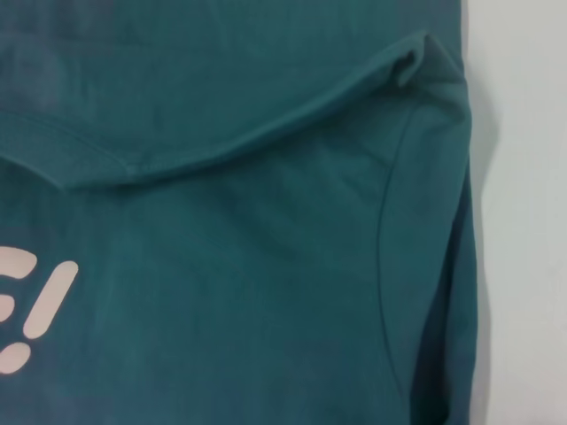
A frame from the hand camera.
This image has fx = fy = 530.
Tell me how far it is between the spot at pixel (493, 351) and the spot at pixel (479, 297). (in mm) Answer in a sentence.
The actual distance between the spot at pixel (493, 351) and the spot at pixel (479, 297) is close to 22 millimetres.
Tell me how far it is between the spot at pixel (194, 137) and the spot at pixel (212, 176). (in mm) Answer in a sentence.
The actual distance between the spot at pixel (194, 137) and the spot at pixel (212, 176) is close to 23 millimetres.
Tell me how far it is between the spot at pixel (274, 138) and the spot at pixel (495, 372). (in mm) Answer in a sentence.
The actual distance between the spot at pixel (274, 138) and the spot at pixel (495, 372) is close to 139 millimetres.
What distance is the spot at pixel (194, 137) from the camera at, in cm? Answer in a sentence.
From where the picture was taken, the spot at pixel (194, 137) is about 26.1 centimetres away.
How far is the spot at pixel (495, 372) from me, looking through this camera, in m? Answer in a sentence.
From where the picture was taken, the spot at pixel (495, 372) is about 0.211 metres away.
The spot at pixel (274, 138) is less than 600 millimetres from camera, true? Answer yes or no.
yes
